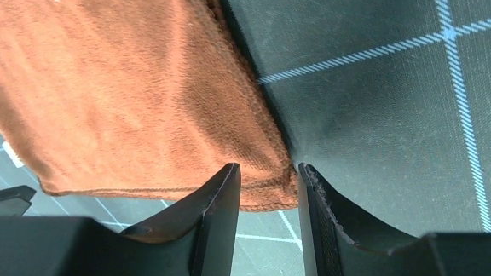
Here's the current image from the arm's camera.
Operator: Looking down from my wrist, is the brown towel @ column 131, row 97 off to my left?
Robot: yes
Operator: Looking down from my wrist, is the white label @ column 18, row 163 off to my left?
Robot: yes
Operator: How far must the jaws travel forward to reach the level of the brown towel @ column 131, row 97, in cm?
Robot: 4.8
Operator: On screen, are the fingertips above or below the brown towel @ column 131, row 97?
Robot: below
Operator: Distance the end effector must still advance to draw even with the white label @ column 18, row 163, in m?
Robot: 0.087
